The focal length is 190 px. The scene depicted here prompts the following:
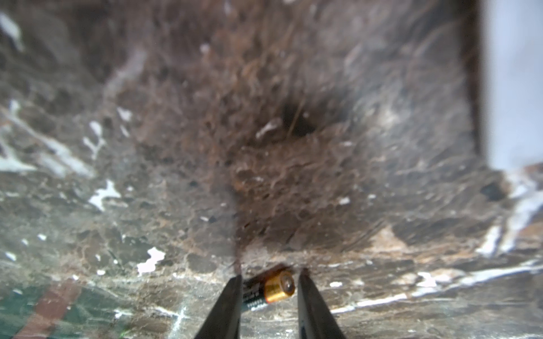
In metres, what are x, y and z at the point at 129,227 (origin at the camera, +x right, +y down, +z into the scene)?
(-0.062, 0.022, 0.084)

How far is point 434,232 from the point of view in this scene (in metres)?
0.067

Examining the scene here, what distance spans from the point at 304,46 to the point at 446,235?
0.076m

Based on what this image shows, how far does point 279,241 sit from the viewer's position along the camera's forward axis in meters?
0.079

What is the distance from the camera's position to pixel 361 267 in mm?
84

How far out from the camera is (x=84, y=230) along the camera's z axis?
3.54 inches

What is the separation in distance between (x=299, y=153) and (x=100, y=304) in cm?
19.6

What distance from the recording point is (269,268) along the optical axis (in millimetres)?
92

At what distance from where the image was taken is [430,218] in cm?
6.4

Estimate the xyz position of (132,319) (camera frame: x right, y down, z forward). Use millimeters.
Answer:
(-116, 113, 160)

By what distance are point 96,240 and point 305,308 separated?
103 millimetres

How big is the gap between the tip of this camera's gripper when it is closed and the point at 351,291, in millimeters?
43

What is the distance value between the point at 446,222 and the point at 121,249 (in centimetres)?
14.0

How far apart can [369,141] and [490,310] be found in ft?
0.380

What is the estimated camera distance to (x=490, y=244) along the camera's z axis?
2.66 inches

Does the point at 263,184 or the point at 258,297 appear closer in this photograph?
the point at 263,184

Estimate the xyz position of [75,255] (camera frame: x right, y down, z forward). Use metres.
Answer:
(-0.108, 0.041, 0.105)

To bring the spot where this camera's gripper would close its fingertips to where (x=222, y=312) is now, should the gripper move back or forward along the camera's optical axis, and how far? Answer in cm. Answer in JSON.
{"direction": "back", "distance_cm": 2.8}

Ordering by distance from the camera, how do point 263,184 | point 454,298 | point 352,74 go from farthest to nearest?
1. point 454,298
2. point 263,184
3. point 352,74

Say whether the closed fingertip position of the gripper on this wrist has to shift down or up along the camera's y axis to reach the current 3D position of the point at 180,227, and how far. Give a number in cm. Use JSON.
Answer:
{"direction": "up", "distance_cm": 3.0}

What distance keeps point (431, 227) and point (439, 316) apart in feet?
0.242

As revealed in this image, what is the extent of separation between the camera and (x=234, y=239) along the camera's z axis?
0.082 meters

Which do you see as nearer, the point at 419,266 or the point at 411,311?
the point at 419,266

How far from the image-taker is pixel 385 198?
61mm

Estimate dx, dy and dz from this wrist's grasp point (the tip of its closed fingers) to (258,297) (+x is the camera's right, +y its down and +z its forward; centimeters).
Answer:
(-0.4, 0.6, 0.0)

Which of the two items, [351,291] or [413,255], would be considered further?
[351,291]

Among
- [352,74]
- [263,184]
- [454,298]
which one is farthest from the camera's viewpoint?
[454,298]
